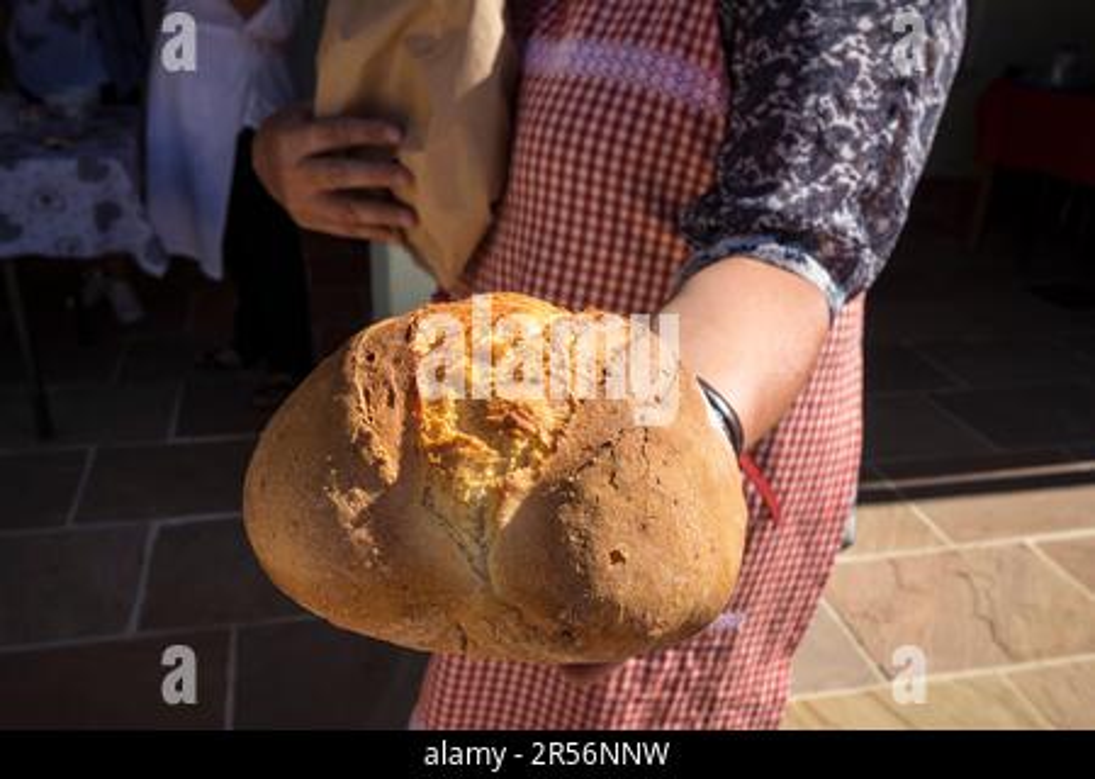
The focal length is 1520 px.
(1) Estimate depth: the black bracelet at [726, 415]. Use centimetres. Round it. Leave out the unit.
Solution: 92
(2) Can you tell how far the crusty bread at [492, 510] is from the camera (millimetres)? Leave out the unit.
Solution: 842
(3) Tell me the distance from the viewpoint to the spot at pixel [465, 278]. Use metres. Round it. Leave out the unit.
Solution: 1.29
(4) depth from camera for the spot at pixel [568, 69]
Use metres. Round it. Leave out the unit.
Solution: 1.15
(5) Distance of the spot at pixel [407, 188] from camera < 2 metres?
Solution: Yes.
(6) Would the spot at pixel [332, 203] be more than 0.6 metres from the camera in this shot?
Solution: Yes.
